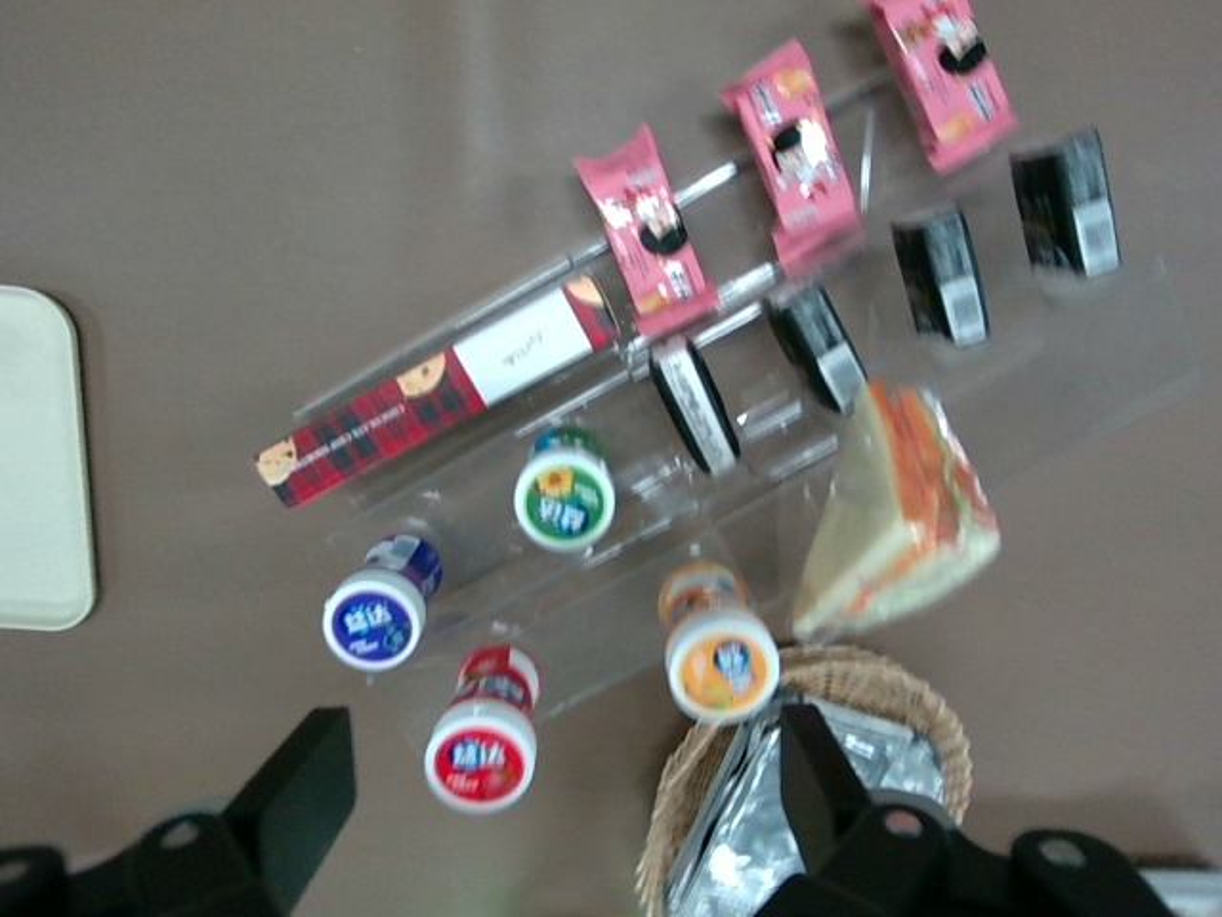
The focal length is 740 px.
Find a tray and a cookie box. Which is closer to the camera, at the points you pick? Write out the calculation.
Tray: pixel (41, 459), depth ~ 55.6 cm
Cookie box: pixel (430, 392), depth ~ 44.1 cm
Depths: 44.1 < 55.6
Answer: cookie box
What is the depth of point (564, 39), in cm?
50.2
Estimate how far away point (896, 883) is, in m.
0.083
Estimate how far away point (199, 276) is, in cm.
53.2
